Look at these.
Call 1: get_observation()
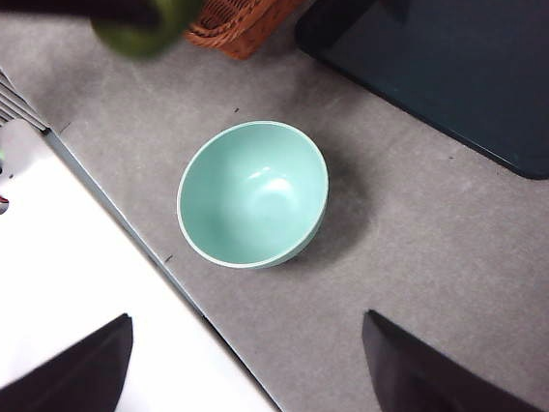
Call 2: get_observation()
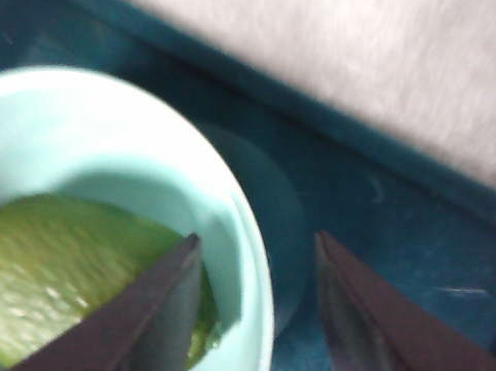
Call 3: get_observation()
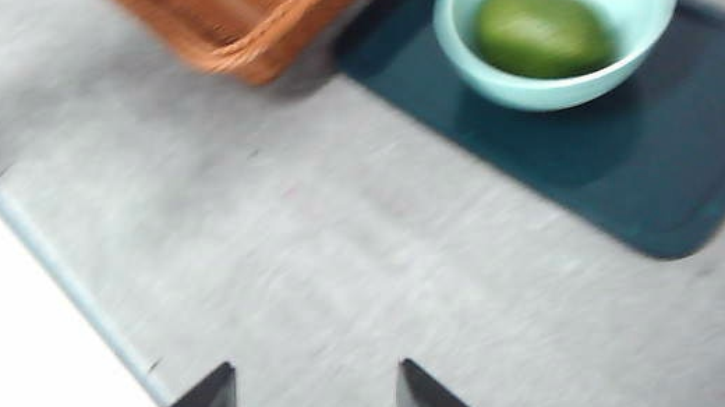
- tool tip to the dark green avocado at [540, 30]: 30 cm
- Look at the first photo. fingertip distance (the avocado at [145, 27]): 15 cm
